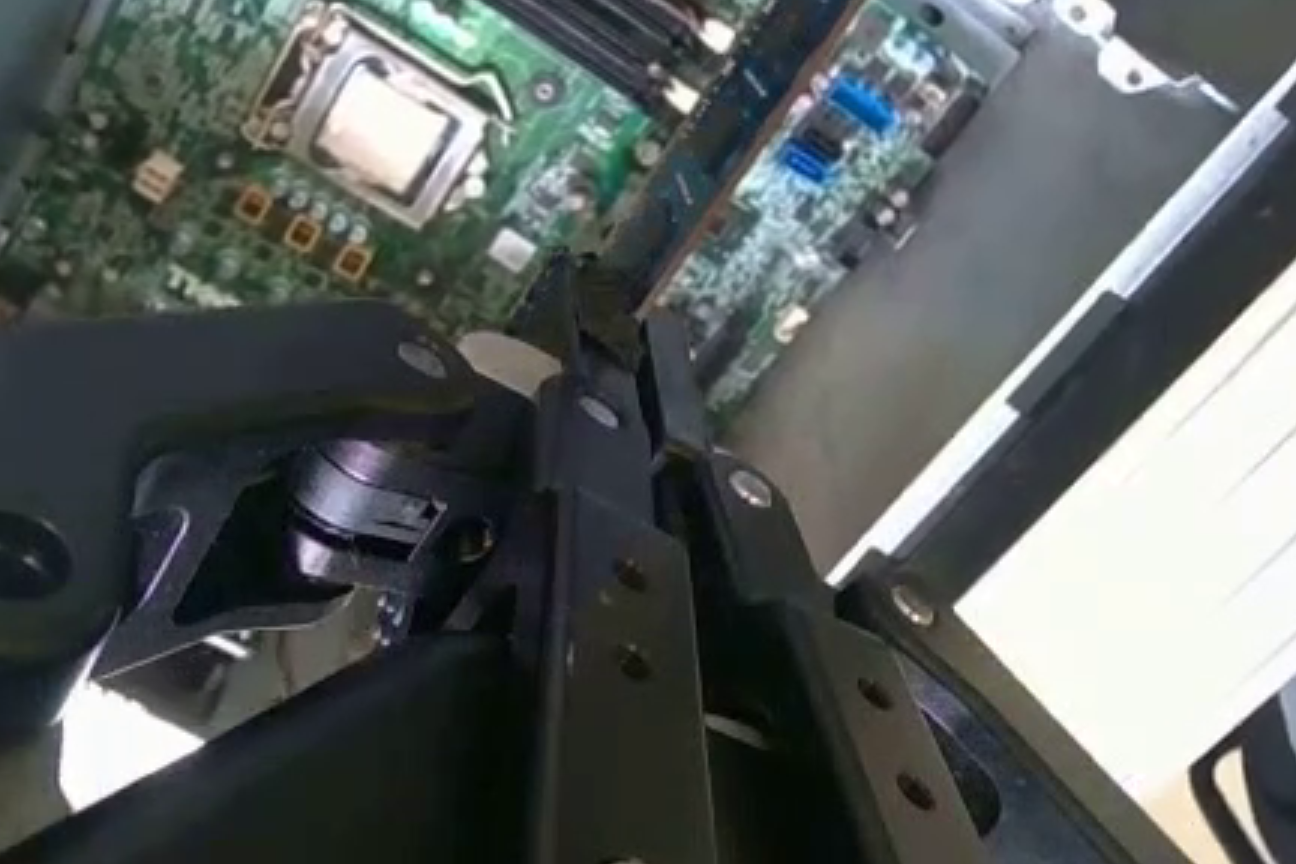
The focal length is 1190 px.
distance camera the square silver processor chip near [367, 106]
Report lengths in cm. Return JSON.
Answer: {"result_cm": 37.3}
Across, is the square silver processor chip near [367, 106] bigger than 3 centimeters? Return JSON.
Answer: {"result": true}
